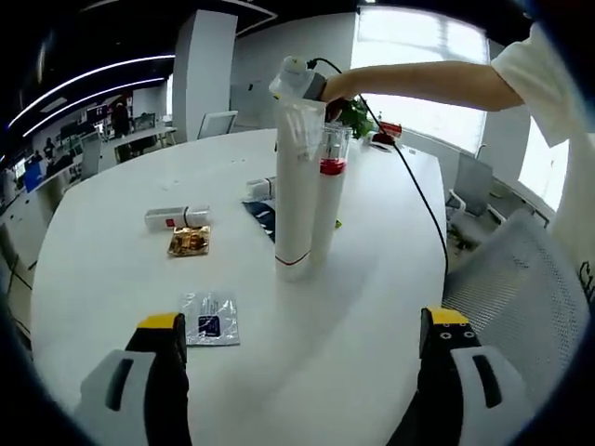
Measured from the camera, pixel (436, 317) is 78 millimeters away.
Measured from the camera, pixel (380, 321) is 182 millimeters away.
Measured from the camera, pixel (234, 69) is 2583 millimeters away.
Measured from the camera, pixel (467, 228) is 1146 millimeters away.
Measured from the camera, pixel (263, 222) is 313 millimeters away.
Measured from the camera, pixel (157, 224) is 262 millimeters away.
